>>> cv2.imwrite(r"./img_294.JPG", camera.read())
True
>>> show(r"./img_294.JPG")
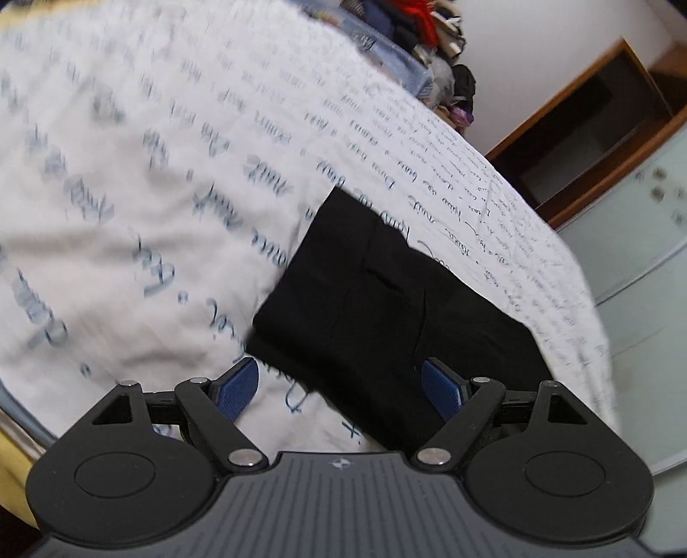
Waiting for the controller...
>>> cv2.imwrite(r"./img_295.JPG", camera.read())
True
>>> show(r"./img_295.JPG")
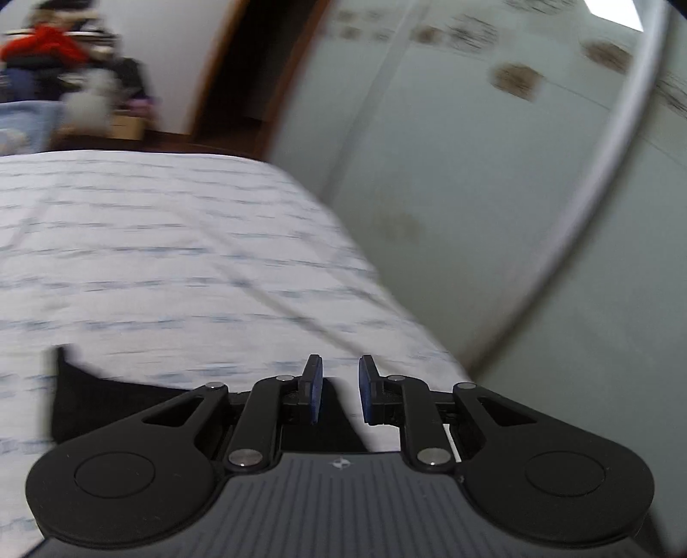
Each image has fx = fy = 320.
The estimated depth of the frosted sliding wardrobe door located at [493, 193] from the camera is 614 mm.
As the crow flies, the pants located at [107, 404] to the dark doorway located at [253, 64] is 3765 mm.
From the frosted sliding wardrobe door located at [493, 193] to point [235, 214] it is 519 mm.
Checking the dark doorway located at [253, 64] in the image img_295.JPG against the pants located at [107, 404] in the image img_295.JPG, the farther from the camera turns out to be the dark doorway.
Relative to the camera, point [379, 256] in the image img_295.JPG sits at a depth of 906 mm.
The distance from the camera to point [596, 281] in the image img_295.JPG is 455 mm.
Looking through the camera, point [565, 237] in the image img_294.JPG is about 1521 mm away.
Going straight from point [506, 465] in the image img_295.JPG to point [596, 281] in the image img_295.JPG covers 592 mm.
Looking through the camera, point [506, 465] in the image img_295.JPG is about 53 mm away.
